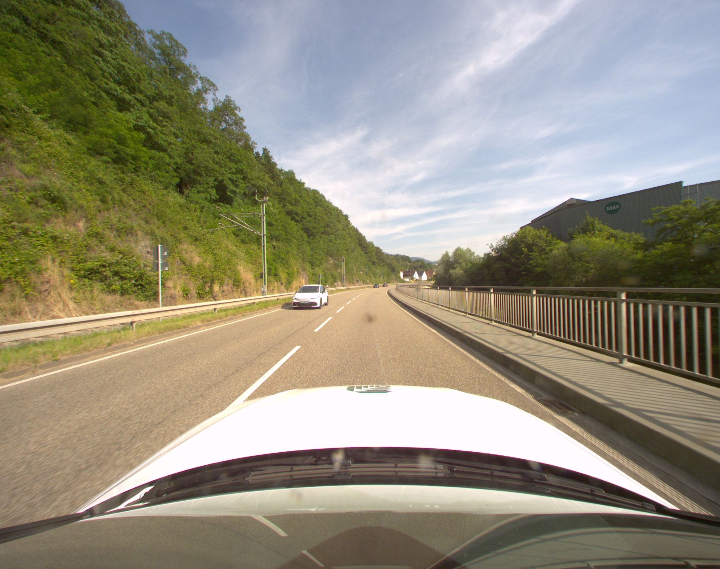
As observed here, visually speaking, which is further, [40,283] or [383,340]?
[40,283]

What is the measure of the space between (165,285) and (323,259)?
57.1 m

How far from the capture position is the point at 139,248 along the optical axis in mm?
19635

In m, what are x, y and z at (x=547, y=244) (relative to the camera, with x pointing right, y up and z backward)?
(31.49, 6.51, -46.56)

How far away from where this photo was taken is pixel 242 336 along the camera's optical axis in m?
8.14

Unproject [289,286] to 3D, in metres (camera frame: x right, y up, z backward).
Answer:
(-13.42, -0.68, -47.75)

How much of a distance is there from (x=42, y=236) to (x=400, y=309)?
18.8 metres

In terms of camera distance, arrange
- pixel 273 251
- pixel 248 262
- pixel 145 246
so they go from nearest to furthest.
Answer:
pixel 145 246, pixel 248 262, pixel 273 251

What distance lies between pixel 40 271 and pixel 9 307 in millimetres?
2017

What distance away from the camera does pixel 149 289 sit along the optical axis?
61.5 ft

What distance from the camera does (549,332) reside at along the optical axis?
6.10 m

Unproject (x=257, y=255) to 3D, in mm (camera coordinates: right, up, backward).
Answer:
(-15761, 3921, -39313)

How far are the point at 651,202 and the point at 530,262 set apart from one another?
1772 centimetres

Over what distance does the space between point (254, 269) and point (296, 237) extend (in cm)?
2064

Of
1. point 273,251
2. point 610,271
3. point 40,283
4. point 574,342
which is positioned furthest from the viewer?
point 273,251

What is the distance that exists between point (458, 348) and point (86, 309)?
1915 cm

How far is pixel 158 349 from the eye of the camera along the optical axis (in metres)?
6.46

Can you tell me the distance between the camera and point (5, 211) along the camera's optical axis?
12069mm

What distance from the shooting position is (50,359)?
5166 mm

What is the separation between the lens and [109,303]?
15.9 metres

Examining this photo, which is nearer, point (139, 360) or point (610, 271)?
point (139, 360)

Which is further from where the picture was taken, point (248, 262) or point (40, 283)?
point (248, 262)

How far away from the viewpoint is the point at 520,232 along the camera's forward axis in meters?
52.4
